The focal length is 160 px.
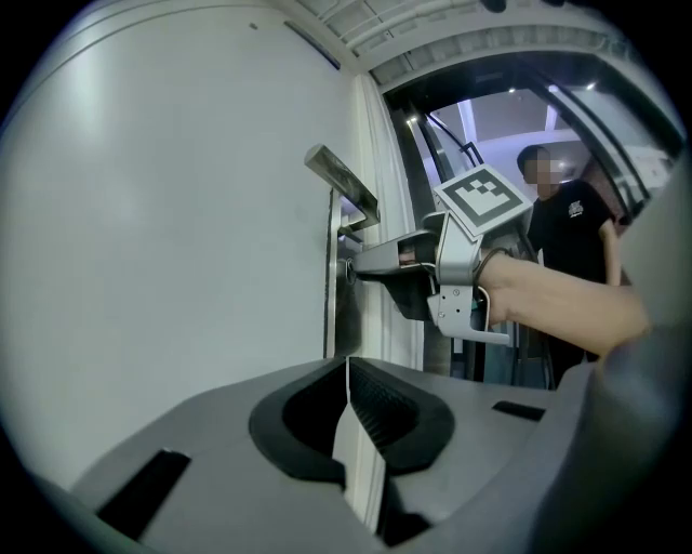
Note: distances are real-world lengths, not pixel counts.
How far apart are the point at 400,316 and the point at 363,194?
210 mm

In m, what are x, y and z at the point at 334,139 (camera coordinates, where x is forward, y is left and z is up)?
(0.267, 0.024, 0.275)

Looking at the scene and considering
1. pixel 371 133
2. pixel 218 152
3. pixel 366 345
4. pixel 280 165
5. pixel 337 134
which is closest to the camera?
pixel 218 152

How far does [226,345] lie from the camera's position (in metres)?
0.107

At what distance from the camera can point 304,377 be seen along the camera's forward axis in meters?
0.075

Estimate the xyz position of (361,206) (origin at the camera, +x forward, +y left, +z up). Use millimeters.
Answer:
(191, -18, 88)

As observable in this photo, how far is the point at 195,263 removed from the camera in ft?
0.317

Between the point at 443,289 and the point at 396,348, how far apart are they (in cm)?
17.3

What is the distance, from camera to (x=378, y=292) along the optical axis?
25.9cm

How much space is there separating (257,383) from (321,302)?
134mm

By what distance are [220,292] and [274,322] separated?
0.056 m

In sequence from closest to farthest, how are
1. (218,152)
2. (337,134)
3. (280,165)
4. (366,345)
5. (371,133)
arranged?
1. (218,152)
2. (280,165)
3. (366,345)
4. (337,134)
5. (371,133)

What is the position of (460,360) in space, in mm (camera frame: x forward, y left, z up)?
(465, -394, -293)

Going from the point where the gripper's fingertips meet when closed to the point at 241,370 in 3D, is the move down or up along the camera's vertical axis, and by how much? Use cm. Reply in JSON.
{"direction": "down", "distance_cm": 2.5}

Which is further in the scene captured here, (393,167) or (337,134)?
(393,167)

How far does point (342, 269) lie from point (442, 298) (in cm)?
13.0

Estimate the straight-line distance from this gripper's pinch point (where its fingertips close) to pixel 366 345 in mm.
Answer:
144

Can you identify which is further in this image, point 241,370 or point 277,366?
point 277,366

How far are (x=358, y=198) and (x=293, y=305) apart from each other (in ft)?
0.463

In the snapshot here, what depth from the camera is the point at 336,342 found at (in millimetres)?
197

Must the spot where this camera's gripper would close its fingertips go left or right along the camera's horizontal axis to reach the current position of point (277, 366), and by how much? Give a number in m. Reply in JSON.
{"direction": "left", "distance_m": 0.074}

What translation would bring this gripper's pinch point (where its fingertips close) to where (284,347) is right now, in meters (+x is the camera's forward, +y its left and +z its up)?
(0.039, 0.069, -0.017)

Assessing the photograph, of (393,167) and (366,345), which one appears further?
(393,167)

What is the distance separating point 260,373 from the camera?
0.123 m

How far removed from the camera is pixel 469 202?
10.9cm

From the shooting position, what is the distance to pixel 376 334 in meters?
0.244

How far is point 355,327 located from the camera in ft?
0.748
